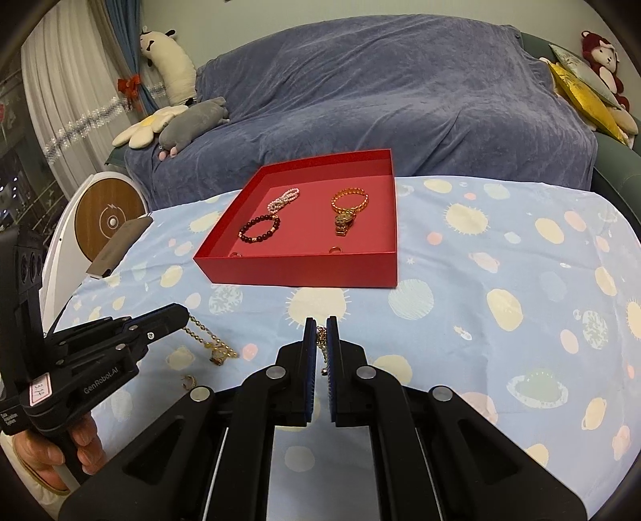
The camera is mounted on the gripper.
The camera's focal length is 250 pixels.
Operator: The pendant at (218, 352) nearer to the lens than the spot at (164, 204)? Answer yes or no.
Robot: Yes
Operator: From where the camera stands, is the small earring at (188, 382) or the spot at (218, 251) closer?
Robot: The small earring at (188, 382)
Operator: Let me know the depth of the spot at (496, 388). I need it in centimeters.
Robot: 14 cm
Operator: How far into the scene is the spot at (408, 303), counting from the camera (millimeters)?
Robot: 226 mm
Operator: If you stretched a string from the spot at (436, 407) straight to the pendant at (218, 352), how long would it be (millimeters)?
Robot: 229 mm
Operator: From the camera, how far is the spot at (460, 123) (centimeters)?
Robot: 61 cm
